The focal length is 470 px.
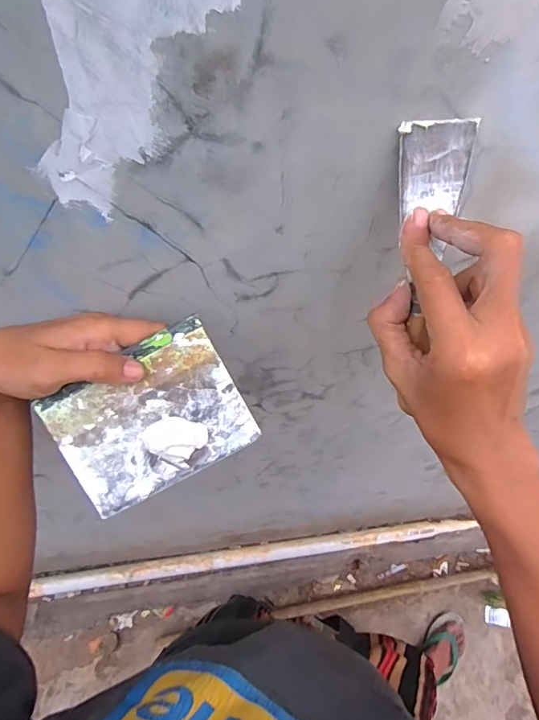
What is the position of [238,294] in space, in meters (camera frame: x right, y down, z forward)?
(-0.021, -0.044, 0.326)

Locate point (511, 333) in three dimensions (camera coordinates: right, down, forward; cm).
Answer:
(11.0, -1.2, 21.0)

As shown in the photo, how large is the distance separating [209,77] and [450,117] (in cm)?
11.4

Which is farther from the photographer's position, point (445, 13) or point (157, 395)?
point (157, 395)

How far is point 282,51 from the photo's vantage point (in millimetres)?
190

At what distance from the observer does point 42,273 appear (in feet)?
0.943

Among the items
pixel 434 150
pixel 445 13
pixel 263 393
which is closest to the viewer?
pixel 445 13

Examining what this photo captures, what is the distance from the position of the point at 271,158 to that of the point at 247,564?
1261mm

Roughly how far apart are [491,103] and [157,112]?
0.501 ft

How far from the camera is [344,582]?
131.5 cm

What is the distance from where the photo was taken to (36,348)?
0.941ft

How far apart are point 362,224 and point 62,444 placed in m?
0.233

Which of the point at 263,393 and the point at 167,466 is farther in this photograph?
the point at 263,393

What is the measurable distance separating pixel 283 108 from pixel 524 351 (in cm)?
15.4

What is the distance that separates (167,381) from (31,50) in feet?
0.586

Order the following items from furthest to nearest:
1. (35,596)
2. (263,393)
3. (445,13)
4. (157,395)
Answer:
1. (35,596)
2. (263,393)
3. (157,395)
4. (445,13)

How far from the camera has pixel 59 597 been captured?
130.5 centimetres

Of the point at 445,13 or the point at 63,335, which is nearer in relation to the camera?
the point at 445,13

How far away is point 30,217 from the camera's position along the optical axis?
9.79 inches

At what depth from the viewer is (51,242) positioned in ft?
0.875

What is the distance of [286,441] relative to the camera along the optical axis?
2.038 ft

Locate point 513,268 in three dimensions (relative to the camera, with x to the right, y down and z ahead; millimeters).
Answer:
(108, -40, 204)

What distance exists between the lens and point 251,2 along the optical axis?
0.571 feet
